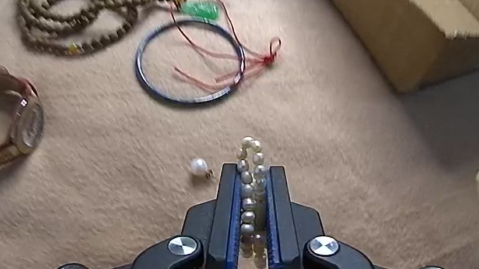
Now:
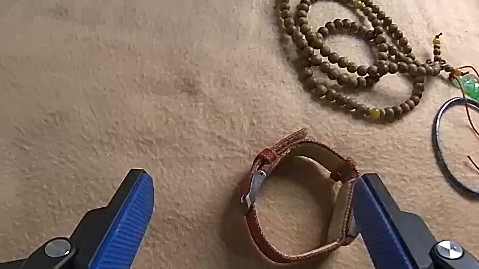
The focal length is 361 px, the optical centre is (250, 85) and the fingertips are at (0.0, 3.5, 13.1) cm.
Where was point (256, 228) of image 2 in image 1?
out of view
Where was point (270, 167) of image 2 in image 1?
out of view
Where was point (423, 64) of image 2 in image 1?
[140, 1]
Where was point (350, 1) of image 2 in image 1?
out of view
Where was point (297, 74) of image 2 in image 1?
[21, 34]
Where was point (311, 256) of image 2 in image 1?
out of view
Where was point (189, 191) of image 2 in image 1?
out of view
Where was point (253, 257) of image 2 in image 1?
out of view
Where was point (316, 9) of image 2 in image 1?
out of view
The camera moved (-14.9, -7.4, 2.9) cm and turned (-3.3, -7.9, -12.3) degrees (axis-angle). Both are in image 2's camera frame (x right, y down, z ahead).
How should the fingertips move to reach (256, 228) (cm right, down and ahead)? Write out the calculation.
Same point in image 1: out of view, so can't triangulate
Estimated depth: about 14.4 cm
Right of the camera: about 0.3 cm
Down from the camera: about 6.1 cm
From the fingertips = (right, down, depth) - fingertips = (0.3, 6.1, 14.4) - (0.0, 3.5, 13.1) = (0.3, 2.6, 1.3) cm
Is that point where the fingertips would close? no
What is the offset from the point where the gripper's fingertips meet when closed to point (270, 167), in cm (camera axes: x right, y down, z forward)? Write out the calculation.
Same point in image 1: out of view, so can't triangulate
Estimated depth: about 15.9 cm
Right of the camera = (x - centre x) * depth / focal length = (270 - 250) * 15.9 / 361 = 0.9 cm
Down from the camera = (y - centre y) * depth / focal length = (167 - 85) * 15.9 / 361 = 3.6 cm
From the fingertips = (right, down, depth) - fingertips = (0.9, 3.6, 15.9) - (0.0, 3.5, 13.1) = (0.9, 0.1, 2.8) cm
Is that point where the fingertips would close? no
